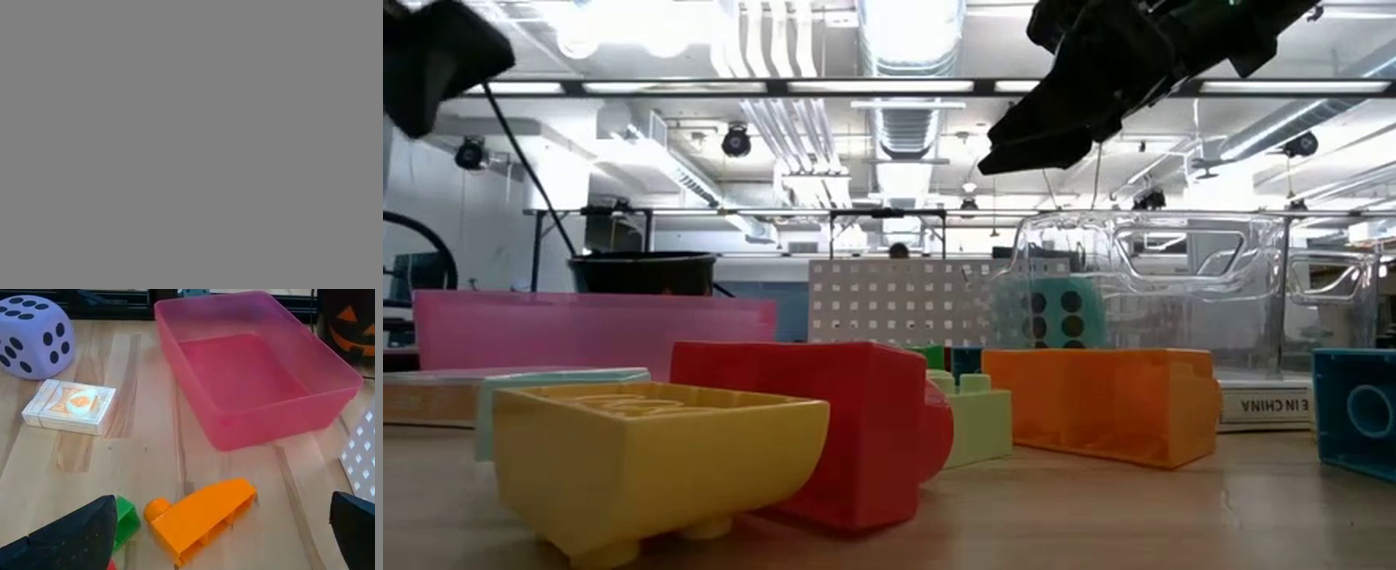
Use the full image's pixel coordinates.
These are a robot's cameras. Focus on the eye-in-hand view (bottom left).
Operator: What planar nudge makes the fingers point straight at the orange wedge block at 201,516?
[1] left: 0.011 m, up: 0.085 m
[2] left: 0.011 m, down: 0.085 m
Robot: 2
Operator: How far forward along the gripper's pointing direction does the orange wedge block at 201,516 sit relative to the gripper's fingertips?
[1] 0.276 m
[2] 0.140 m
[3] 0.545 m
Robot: 2
